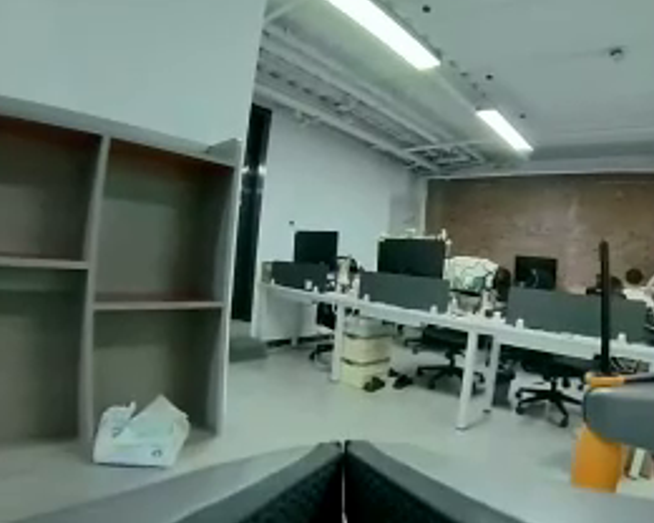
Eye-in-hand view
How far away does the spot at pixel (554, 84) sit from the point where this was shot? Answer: About 290.9 cm.
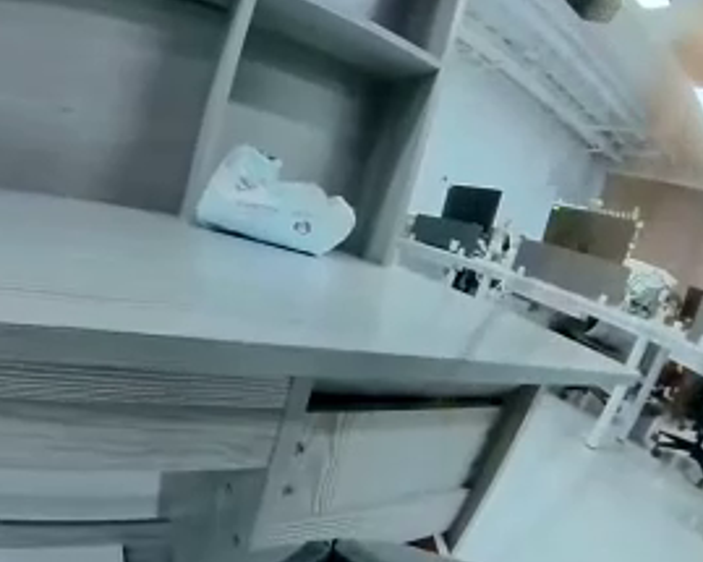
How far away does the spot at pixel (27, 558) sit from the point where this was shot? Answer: About 33.1 cm.
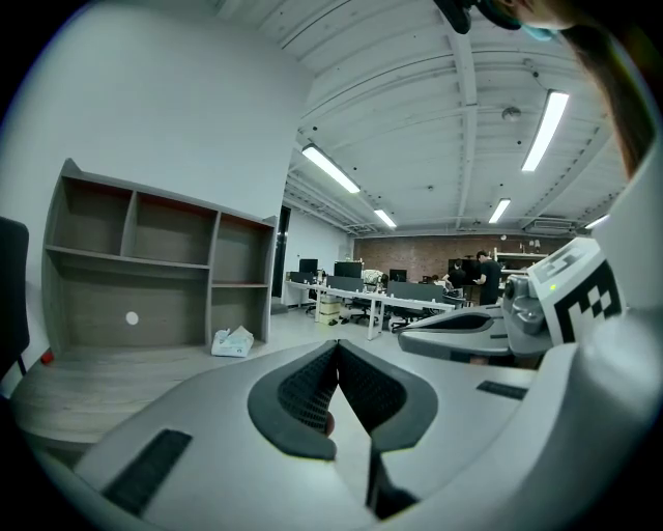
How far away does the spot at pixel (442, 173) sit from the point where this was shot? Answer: About 212.6 cm.
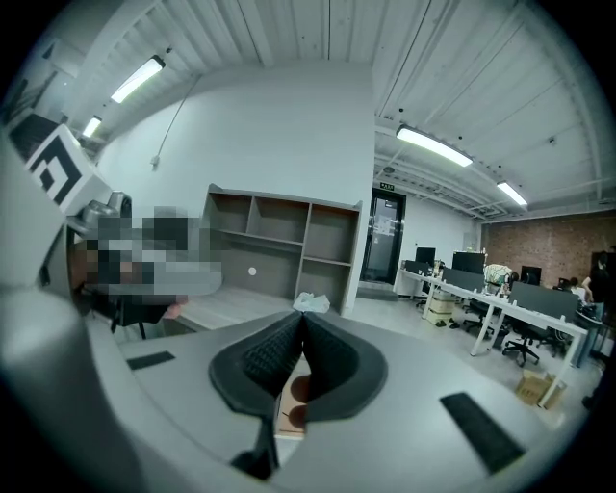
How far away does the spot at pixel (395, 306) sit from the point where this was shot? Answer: About 256.0 cm.
